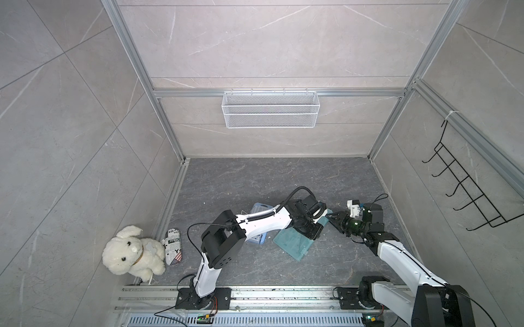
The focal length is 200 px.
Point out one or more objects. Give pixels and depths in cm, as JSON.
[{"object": "white grille strip", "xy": [136, 320], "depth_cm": 71.3}, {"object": "aluminium base rail", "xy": [131, 297], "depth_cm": 76.5}, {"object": "white plush bear toy", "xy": [126, 253], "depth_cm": 69.2}, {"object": "black wire hook rack", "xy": [493, 218], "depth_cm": 59.3}]
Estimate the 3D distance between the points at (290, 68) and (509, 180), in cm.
79.8
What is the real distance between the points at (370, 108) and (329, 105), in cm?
21.9
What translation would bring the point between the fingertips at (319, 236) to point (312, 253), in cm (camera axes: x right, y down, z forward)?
-1.8, 8.5, 4.1
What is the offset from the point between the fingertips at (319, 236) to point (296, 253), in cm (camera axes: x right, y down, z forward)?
-9.7, 5.9, -2.2
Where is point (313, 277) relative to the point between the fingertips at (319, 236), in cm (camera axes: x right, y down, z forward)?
-2.9, 15.7, -2.3
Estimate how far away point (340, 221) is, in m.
0.752
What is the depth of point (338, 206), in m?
1.010
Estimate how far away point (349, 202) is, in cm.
83.1
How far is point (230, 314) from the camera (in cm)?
72.4
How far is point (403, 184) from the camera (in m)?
1.007
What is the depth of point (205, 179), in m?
1.128
